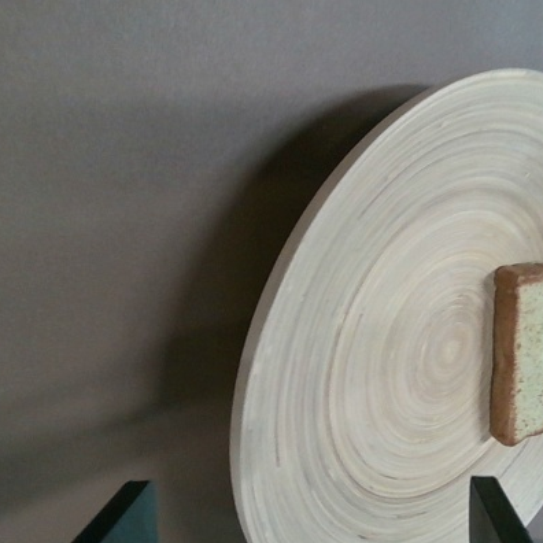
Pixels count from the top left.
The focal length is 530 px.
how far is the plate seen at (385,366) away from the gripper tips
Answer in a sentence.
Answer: The fingertips are 4.6 in from the plate seen at (385,366).
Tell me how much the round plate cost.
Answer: The photo can't show its price.
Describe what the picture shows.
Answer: A round, pale plate with a pattern of concentric rings sits on a grey surface, with a brown-edged block that looks like a slice of bread or cake on it at the right edge and dark gripper fingertips at the bottom.
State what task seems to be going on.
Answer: The gripper seems to be picking up or placing the bread-like piece on the plate.
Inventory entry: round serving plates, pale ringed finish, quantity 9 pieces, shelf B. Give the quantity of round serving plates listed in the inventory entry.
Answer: 9 pieces
